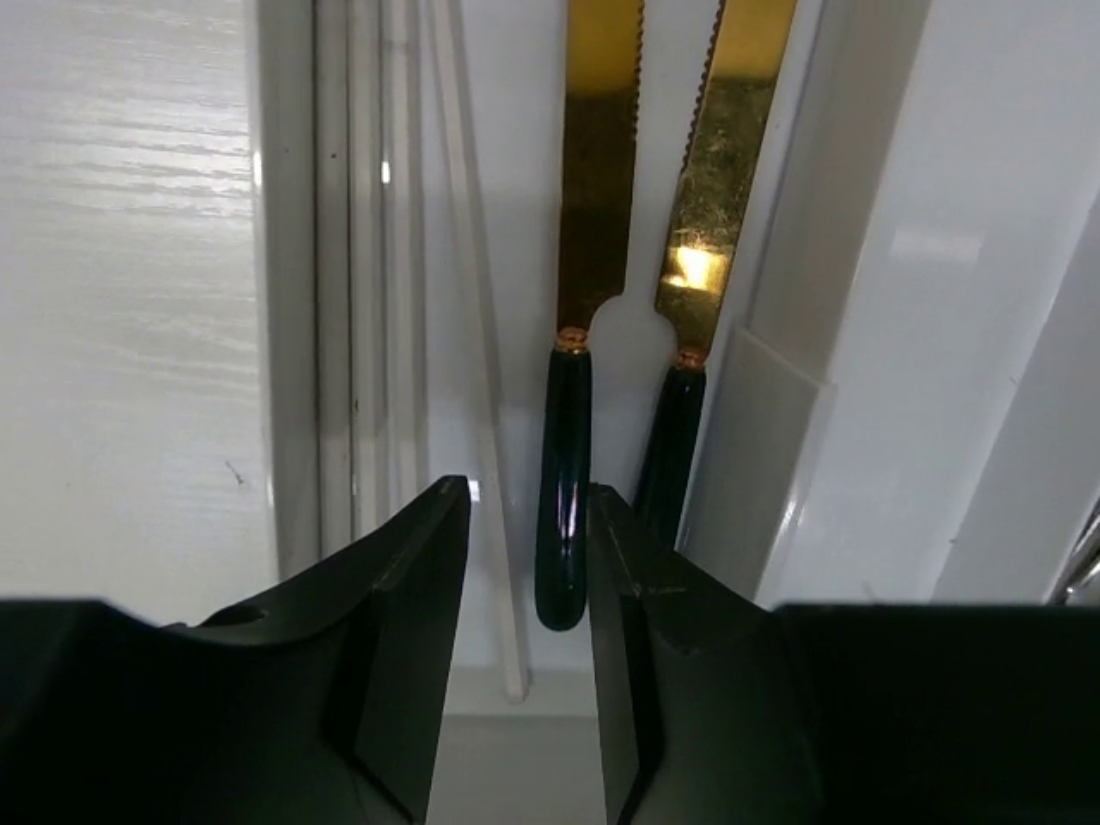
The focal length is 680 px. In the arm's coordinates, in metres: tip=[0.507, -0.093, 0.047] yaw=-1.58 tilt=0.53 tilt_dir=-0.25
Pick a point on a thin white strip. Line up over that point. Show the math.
Thin white strip: at (471, 253)
Going straight down, the gripper lands at: (514, 451)
Offset right in the image ≈ -0.008 m
Offset up in the image ≈ 0.050 m
Image right, in the arm's axes = (cos(yaw), sin(yaw)) = (cos(-1.58), sin(-1.58)) = (-0.009, -1.000)
Image up, in the arm's axes = (-sin(yaw), cos(yaw)) = (1.000, -0.009)
Move = offset right * image right + offset up * image up = -0.008 * (-0.009, -1.000) + 0.050 * (1.000, -0.009) = (0.050, 0.008) m
New position = tip + move = (0.507, -0.093) + (0.050, 0.008) = (0.557, -0.085) m
Distance to move = sqrt(0.050^2 + 0.008^2) = 0.051 m
Lined up to begin with (within 0.02 m)? 0.051 >= 0.02, so no
